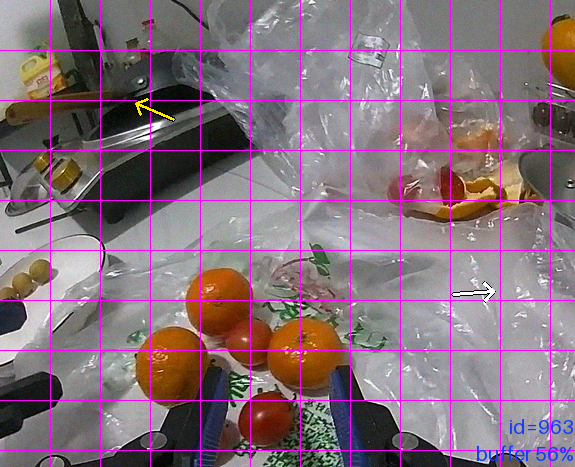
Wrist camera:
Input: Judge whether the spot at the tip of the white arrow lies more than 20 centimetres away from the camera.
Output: No.
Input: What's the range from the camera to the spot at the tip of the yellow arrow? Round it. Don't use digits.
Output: Fifty centimetres.
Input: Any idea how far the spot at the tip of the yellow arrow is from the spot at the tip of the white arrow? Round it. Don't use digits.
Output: Fifty-five centimetres.
